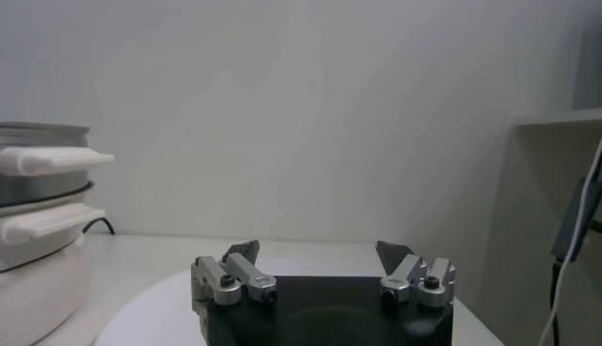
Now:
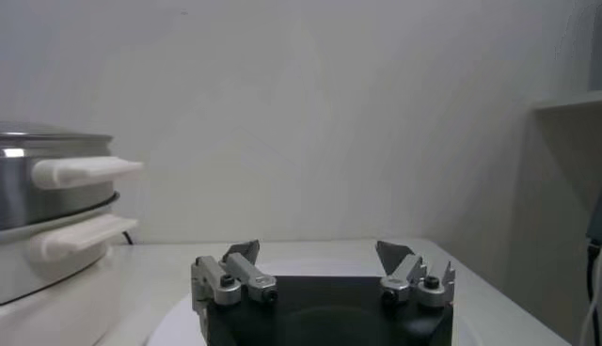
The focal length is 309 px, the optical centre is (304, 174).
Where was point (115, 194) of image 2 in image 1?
[89, 183]
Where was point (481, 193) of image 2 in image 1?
[460, 204]
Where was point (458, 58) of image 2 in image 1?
[445, 70]
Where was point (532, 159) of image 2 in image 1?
[513, 173]
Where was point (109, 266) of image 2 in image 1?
[77, 254]
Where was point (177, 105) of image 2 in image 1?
[165, 100]
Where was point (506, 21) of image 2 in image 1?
[494, 36]
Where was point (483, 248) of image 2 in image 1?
[459, 259]
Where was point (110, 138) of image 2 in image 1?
[86, 130]
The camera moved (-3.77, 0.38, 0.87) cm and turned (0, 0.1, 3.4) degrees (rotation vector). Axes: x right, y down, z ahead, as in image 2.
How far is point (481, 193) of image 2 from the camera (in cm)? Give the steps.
Match in image 1: (460, 204)
Lens distortion: small
Without the rotation = (460, 204) rotated by (0, -0.1, -3.4) degrees = (461, 195)
Parallax in x = 461 - 481 = -20 px
Pixels from centre = 461 - 304 = 157 px
Depth = (focal length * move right - pixels from centre * move ahead) / parallax = (309 * (-3.77) - 157 * 0.87) / (-20) = (-1164.93 - 136.59) / (-20) = -1301.52 / (-20) = 65.1 cm
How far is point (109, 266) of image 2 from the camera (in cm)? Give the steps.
Match in image 1: (77, 254)
Lens distortion: small
Without the rotation = (77, 254) rotated by (0, -0.1, -3.4) degrees = (81, 267)
Parallax in x = 81 - 109 = -28 px
Pixels from centre = 81 - 304 = -223 px
Depth = (focal length * move right - pixels from centre * move ahead) / parallax = (309 * (-3.77) - (-223) * 0.87) / (-28) = (-1164.93 - (-194.01)) / (-28) = -970.92 / (-28) = 34.7 cm
